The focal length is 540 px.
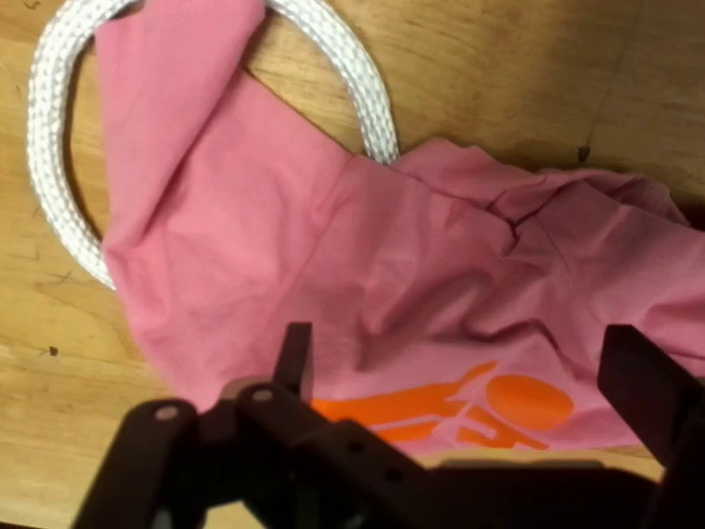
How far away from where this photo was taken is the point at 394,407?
0.228 metres

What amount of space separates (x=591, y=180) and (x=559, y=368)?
0.078 meters

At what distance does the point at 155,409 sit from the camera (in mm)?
107

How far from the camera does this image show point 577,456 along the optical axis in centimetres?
29.1

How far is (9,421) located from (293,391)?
0.890 ft

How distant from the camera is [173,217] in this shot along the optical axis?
22.9 cm

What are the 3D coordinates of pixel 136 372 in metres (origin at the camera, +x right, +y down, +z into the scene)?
(-0.114, 0.057, 0.287)

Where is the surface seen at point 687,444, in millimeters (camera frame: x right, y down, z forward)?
(58, 31, 92)

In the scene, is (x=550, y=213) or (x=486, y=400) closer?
(x=550, y=213)

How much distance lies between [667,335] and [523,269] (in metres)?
0.066

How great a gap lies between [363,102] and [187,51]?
0.219ft

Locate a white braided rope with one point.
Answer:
(48, 132)

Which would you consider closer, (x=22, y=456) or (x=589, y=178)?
(x=589, y=178)

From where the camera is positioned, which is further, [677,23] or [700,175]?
[700,175]

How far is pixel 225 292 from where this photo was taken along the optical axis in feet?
0.778

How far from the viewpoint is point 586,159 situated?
0.216m

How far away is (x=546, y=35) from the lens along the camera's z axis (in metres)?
0.196

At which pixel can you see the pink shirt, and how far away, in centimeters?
[355, 250], 22.2 centimeters

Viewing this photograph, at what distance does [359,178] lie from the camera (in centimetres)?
21.4
